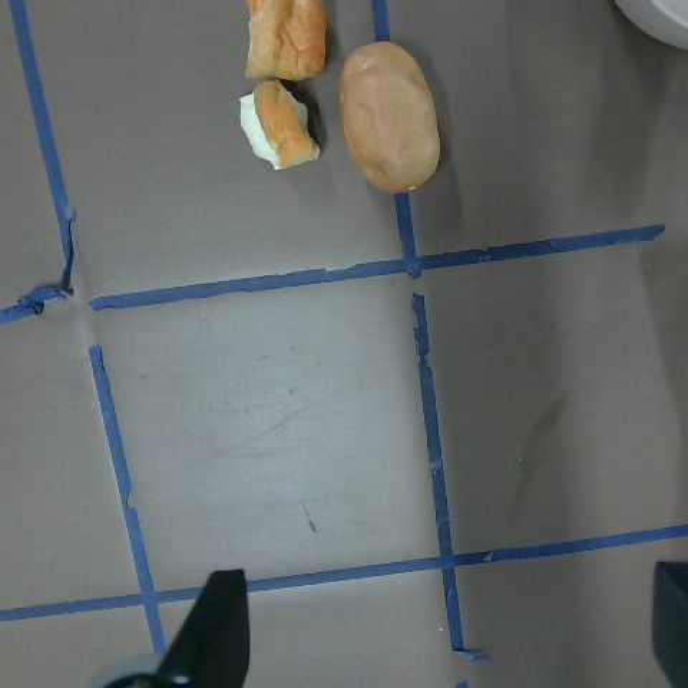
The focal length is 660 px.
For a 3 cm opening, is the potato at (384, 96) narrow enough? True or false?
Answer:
False
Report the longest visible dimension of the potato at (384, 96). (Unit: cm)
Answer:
9.0 cm
